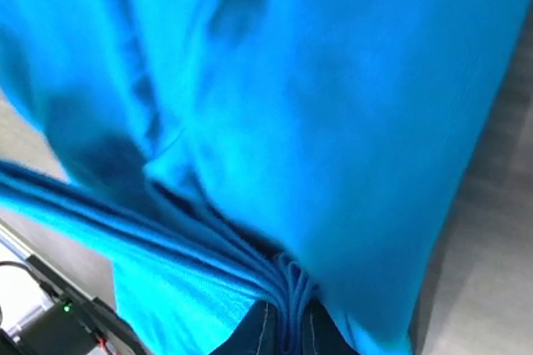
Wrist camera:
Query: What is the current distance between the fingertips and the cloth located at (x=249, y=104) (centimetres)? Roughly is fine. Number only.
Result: 6
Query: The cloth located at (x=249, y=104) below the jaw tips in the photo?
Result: no
